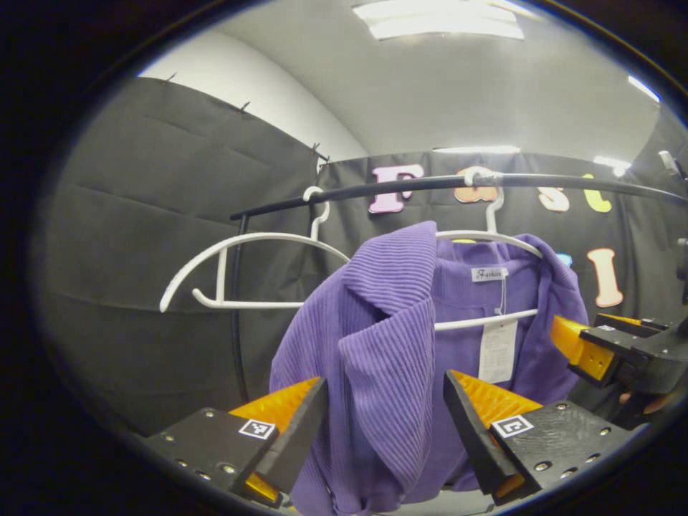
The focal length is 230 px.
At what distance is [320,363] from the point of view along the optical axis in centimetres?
15.2

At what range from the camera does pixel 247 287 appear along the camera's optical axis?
97.5 cm

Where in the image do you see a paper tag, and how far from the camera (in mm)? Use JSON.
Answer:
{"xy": [497, 351], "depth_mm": 208}

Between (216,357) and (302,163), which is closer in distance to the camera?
(216,357)

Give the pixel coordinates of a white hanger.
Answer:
(493, 236)

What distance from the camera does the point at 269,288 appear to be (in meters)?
1.06

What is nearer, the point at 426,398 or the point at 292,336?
the point at 426,398

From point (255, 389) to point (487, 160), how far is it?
1751mm

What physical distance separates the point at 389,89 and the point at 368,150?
1.22m

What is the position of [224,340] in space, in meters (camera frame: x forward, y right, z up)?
(0.838, -0.530, -0.397)

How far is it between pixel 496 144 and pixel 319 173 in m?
2.26

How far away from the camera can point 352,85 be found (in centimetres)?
166.0

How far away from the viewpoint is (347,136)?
231.8 cm

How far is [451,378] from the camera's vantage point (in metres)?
0.12

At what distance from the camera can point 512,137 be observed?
1.74m

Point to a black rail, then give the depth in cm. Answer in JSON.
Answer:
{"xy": [421, 185], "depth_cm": 25.9}

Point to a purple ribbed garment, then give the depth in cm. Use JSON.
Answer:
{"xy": [414, 322], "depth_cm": 12.8}

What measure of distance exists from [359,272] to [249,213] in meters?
0.36

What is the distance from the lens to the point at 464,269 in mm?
215

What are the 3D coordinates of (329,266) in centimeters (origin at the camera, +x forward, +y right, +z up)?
(113.1, -7.4, -5.0)

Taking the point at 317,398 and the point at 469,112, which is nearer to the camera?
the point at 317,398
